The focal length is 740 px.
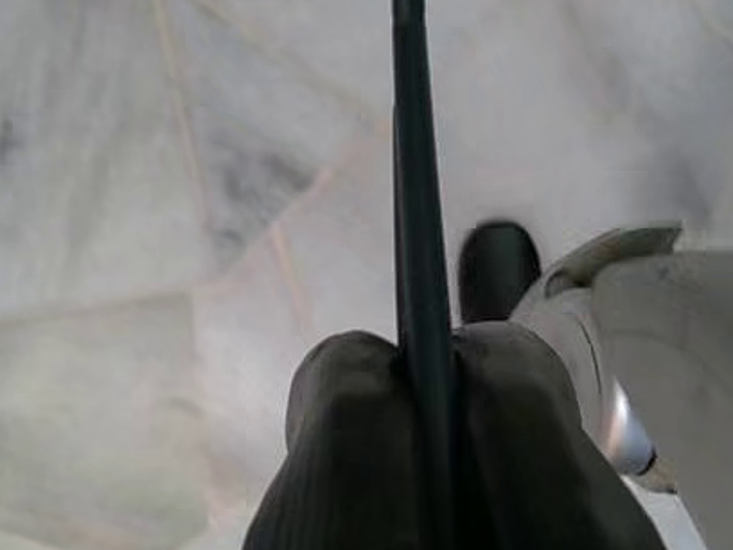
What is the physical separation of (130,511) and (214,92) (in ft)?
1.244

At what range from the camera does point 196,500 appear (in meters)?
0.649

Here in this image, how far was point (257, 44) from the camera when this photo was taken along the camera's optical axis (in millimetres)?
617

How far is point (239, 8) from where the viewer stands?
616 millimetres

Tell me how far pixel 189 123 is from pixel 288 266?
0.147 metres

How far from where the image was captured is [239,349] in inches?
25.07

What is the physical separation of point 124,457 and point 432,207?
63.0 cm

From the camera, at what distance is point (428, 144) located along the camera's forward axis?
90mm

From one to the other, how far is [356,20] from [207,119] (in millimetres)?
149

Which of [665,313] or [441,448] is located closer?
[441,448]

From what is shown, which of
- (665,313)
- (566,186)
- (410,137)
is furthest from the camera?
(566,186)

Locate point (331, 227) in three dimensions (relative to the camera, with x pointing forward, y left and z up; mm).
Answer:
(623, 29, 40)

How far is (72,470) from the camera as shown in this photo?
2.145 ft

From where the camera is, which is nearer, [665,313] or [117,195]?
[665,313]

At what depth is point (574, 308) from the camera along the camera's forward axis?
28.4 centimetres

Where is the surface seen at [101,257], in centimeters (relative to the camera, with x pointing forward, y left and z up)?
(64.1, 23.2, 1.5)

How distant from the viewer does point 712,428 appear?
7.45 inches
